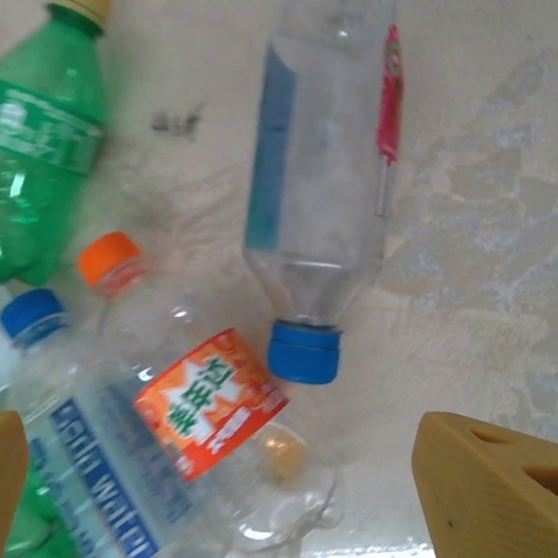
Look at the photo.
1. To guide a person at the camera from the blue cap at (301, 350) to the green bottle at (40, 122), do I say go right or left?
[A] left
[B] right
[A]
2. If someone meant to list the green bottle at (40, 122) and the blue cap at (301, 350) from right to left but mistakenly went left to right, which would they name first, the green bottle at (40, 122) or the blue cap at (301, 350)?
[A] the blue cap
[B] the green bottle
[B]
